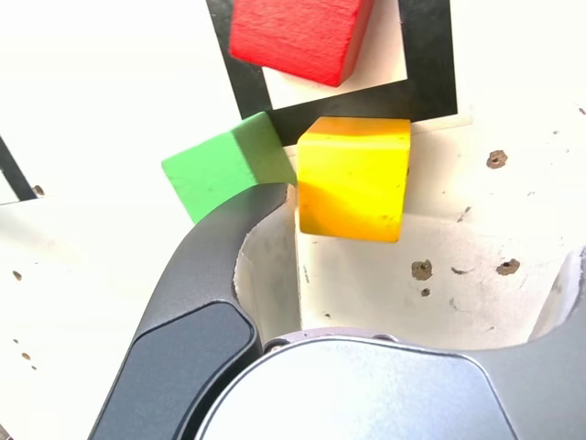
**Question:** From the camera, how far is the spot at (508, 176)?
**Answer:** 154 millimetres

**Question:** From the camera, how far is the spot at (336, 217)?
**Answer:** 140 millimetres

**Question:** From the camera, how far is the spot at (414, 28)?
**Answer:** 139 millimetres

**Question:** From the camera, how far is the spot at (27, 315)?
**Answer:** 324 millimetres

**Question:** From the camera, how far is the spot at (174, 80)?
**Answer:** 178 millimetres

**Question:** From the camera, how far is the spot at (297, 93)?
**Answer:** 164 millimetres

